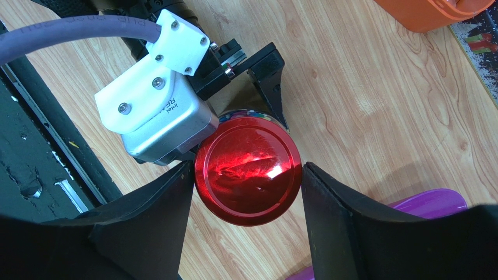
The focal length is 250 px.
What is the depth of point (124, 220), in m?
0.07
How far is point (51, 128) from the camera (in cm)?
30.2
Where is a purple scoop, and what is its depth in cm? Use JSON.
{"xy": [440, 202], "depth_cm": 23.4}
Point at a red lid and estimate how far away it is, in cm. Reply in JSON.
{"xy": [248, 160], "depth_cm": 13.4}
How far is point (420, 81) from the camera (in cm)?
25.9
